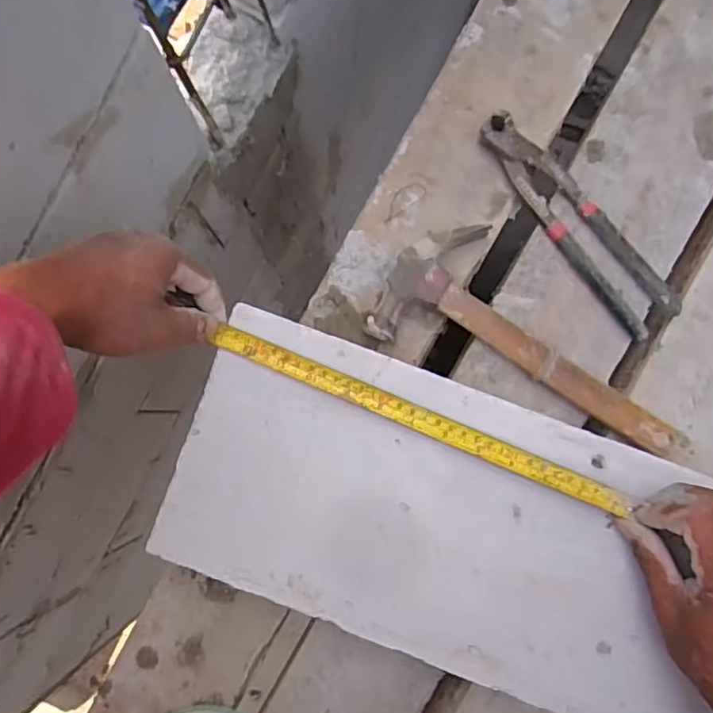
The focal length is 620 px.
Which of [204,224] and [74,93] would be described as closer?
[74,93]

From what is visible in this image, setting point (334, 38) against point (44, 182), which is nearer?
point (44, 182)

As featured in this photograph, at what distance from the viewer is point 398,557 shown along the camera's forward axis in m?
0.440

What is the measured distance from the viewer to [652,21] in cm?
55.9

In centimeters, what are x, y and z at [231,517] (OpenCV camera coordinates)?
(-9.3, 12.0, 44.7)

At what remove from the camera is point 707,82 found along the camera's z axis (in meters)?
0.543

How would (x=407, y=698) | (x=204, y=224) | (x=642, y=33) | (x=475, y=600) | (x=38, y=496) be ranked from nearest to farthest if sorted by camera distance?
(x=475, y=600)
(x=407, y=698)
(x=642, y=33)
(x=38, y=496)
(x=204, y=224)

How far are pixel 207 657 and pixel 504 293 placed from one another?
403 millimetres

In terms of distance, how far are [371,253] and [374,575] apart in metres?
0.270

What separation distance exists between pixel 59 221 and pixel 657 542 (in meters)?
0.502

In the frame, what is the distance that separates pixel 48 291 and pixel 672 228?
0.480m

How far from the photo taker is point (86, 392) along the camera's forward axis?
67.1cm

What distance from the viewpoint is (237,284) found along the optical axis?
3.328ft

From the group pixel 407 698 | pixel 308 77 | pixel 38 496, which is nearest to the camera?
pixel 407 698

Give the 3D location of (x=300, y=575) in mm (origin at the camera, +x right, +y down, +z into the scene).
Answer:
(-41, 161, 439)

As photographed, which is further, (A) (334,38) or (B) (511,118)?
(A) (334,38)

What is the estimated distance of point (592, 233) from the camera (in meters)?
0.530

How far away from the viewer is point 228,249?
2.908 ft

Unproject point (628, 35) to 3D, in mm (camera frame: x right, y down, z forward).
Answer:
(230, -270, 559)

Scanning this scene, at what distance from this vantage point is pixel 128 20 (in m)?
0.466

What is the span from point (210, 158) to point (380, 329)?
1.060 feet

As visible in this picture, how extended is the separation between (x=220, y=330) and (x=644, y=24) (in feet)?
1.451

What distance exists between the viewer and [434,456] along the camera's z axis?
0.443m
